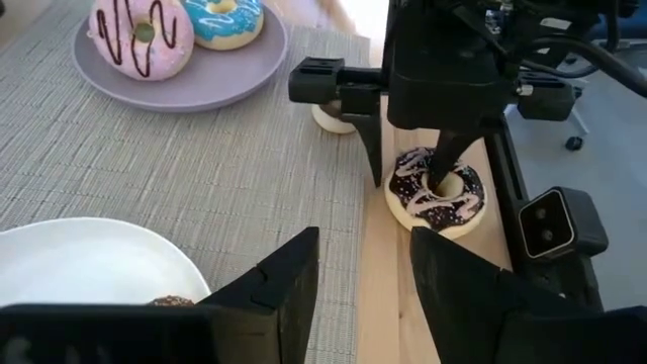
What left-right and up-down translation of the end effector aligns it with the lilac plate at (182, 86), leaving depth alone?

left by 0.148 meters, up by 0.038 meters

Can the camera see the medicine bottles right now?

no

